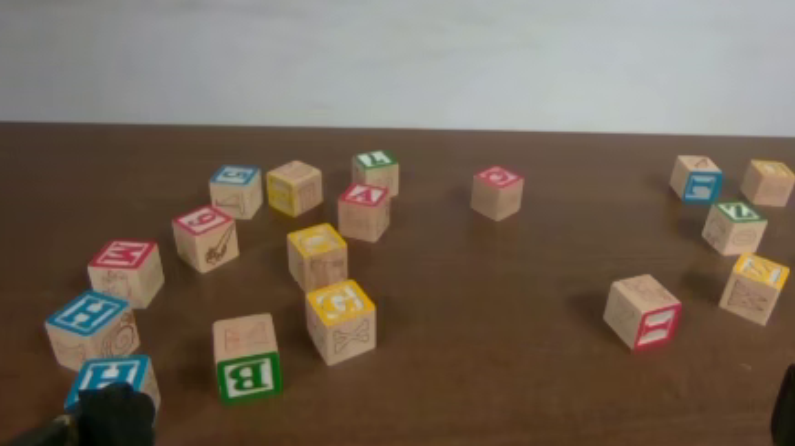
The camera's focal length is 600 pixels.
Using column numbers that increase to the right, is the column of the block at (340, 307) the bigger number compared with the wooden cube at (640, 317)? no
To place a cup beside the block at (340, 307) on the side away from the wooden cube at (640, 317), should it go right or left of the block at (340, 307) in the image? left
